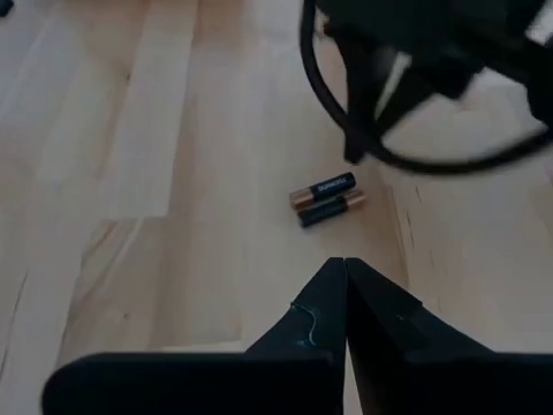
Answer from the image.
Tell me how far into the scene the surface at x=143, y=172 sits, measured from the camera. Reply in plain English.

In this image, the depth of the surface at x=143, y=172 is roughly 25.8 centimeters.

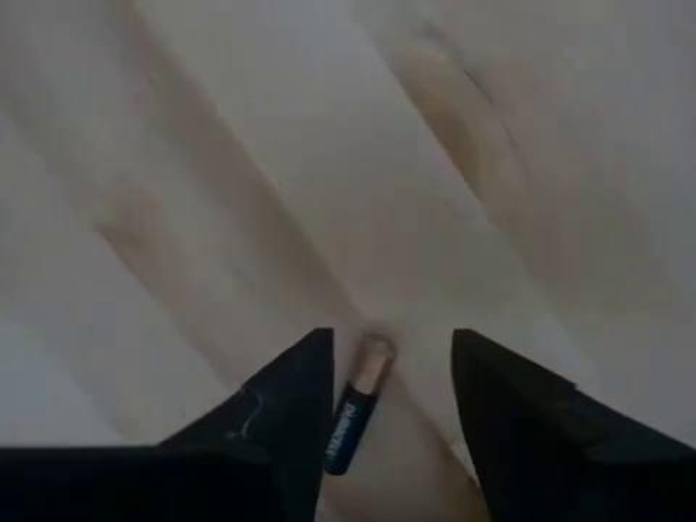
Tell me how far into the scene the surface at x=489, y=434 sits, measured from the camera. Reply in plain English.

In this image, the depth of the surface at x=489, y=434 is roughly 8.7 centimeters.

